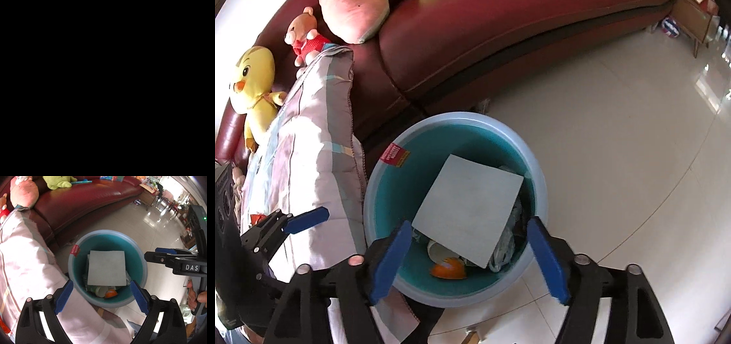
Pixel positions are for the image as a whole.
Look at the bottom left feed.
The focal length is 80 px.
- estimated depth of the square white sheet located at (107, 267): 0.278 m.
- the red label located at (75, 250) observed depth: 0.208 m.
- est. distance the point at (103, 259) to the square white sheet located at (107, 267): 0.034 m.
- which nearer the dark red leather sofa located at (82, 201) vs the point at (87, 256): The point at (87, 256).
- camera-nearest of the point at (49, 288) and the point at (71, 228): The point at (49, 288).
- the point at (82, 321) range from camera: 0.096 m.
